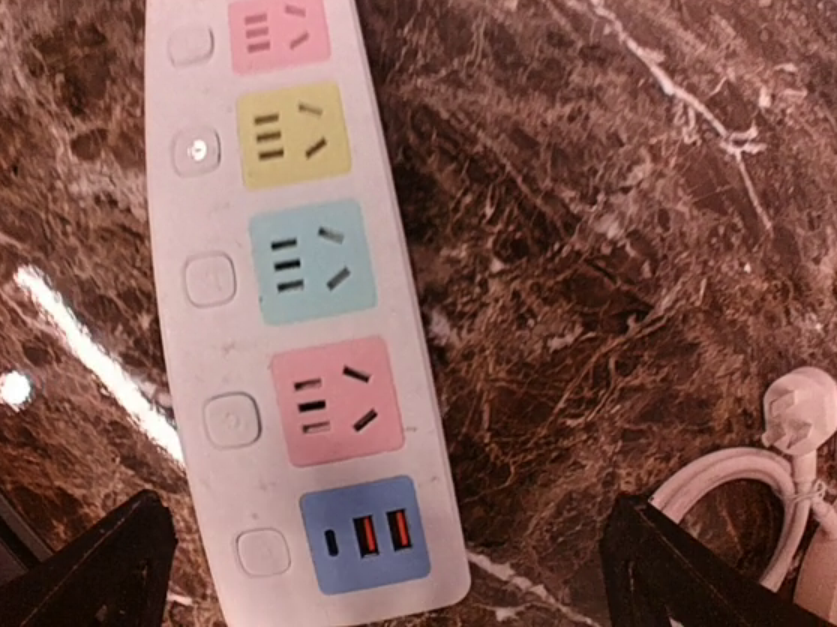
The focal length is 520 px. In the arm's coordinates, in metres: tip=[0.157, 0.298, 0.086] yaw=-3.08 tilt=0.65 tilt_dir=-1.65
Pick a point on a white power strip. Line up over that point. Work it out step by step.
White power strip: at (300, 378)
Going straight down, the gripper lands at: (373, 480)
Offset right in the image ≈ -0.020 m
Offset up in the image ≈ 0.029 m
Image right, in the arm's axes = (cos(yaw), sin(yaw)) = (cos(-3.08), sin(-3.08)) = (-0.998, -0.062)
Image up, in the arm's axes = (-sin(yaw), cos(yaw)) = (0.062, -0.998)
Move = offset right × image right + offset up × image up = -0.020 × (-0.998, -0.062) + 0.029 × (0.062, -0.998) = (0.022, -0.028) m
Target = tip + move = (0.157, 0.298) + (0.022, -0.028) = (0.179, 0.270) m
Length of the move = √(0.022² + (-0.028)²) = 0.036 m
Lined up already (within 0.02 m)? 0.036 ≥ 0.02, so no
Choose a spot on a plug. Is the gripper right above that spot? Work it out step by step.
Plug: at (803, 401)
Going straight down, the gripper lands at: (373, 480)
Offset right in the image ≈ 0.178 m
Offset up in the image ≈ 0.009 m
Image right, in the arm's axes = (cos(yaw), sin(yaw)) = (cos(-3.08), sin(-3.08)) = (-0.998, -0.062)
Image up, in the arm's axes = (-sin(yaw), cos(yaw)) = (0.062, -0.998)
Move = offset right × image right + offset up × image up = 0.178 × (-0.998, -0.062) + 0.009 × (0.062, -0.998) = (-0.177, -0.020) m
Target = tip + move = (0.157, 0.298) + (-0.177, -0.020) = (-0.020, 0.278) m
Length of the move = √((-0.177)² + (-0.020)²) = 0.178 m
Lined up (within 0.02 m)? 0.178 ≥ 0.02, so no
